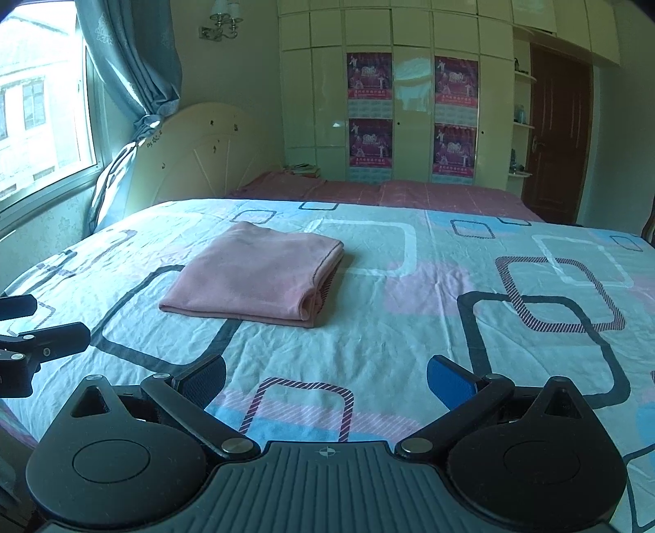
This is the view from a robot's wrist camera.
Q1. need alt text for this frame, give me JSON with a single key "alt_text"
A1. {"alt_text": "Black robot gripper in front of a bed with a folded pink cloth on a patterned sheet, in a room with a window and pale yellow-green cabinets"}

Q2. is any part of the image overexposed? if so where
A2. yes, the window at upper left

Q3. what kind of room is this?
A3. a bedroom

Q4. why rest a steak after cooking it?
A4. so it keeps more of its juices when cut

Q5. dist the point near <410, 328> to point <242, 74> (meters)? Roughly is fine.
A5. ~2.2 meters

